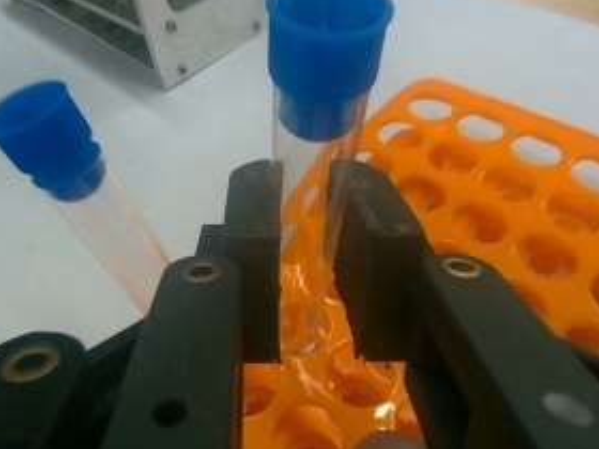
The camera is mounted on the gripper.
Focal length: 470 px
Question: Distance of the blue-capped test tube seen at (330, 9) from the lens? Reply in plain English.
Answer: Close to 0.06 m.

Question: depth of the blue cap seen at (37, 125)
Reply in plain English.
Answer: The depth is 0.08 m.

